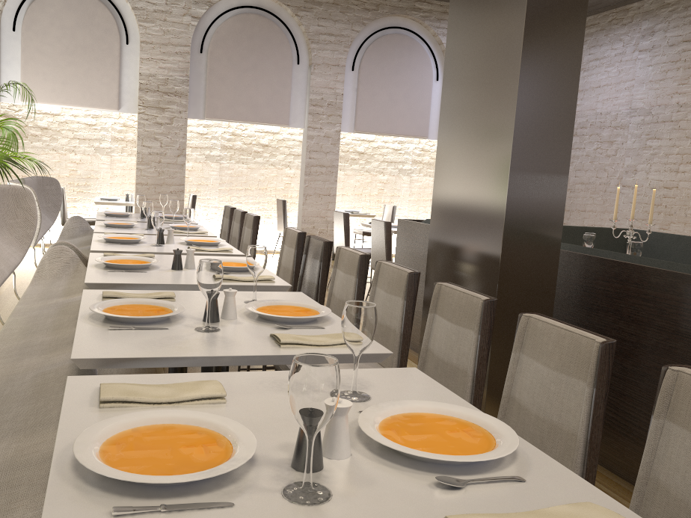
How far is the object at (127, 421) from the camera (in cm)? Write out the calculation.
Edges: (73, 445), (257, 445)
Real span ~ 33.0 cm
Span in pixels = 257 - 73 = 184 px
Focal length ~ 660 px
Distance = focal length * real span / span in pixels = 660 * 33.0 / 184 = 118.4 cm
